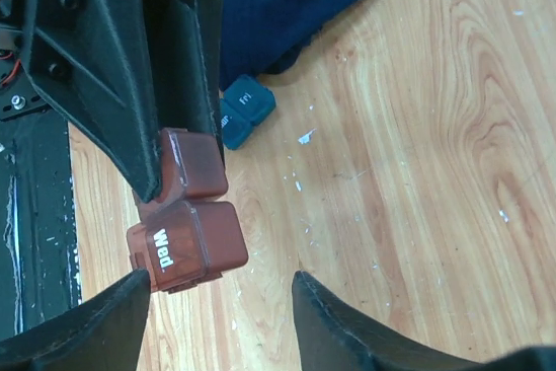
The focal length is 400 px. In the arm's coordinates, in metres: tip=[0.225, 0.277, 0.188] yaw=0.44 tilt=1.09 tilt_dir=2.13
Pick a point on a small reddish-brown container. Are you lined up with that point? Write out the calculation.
Small reddish-brown container: pixel (189, 241)
Where the gripper would land if lowered straight down: (219, 281)
Error right in the image ~ -0.006 m
Error up in the image ~ 0.013 m
Image right, in the arm's axes = (cos(yaw), sin(yaw)) = (cos(0.44), sin(0.44)) = (0.905, 0.426)
Image up, in the arm's axes = (-sin(yaw), cos(yaw)) = (-0.426, 0.905)
Move = error right * image right + error up * image up = -0.006 * (0.905, 0.426) + 0.013 * (-0.426, 0.905) = (-0.011, 0.009) m
New position = tip + move = (0.225, 0.277) + (-0.011, 0.009) = (0.214, 0.286) m
Length of the move = sqrt((-0.011)**2 + 0.009**2) = 0.014 m
Lined up (within 0.02 m)? 0.014 < 0.02, so yes
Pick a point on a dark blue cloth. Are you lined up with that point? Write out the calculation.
Dark blue cloth: pixel (267, 23)
Where the gripper would land if lowered straight down: (219, 281)
Error right in the image ~ 0.004 m
Error up in the image ~ 0.210 m
Image right, in the arm's axes = (cos(yaw), sin(yaw)) = (cos(0.44), sin(0.44)) = (0.905, 0.426)
Image up, in the arm's axes = (-sin(yaw), cos(yaw)) = (-0.426, 0.905)
Move = error right * image right + error up * image up = 0.004 * (0.905, 0.426) + 0.210 * (-0.426, 0.905) = (-0.086, 0.192) m
New position = tip + move = (0.225, 0.277) + (-0.086, 0.192) = (0.139, 0.469) m
Length of the move = sqrt((-0.086)**2 + 0.192**2) = 0.210 m
Lined up (within 0.02 m)? 0.210 >= 0.02, so no
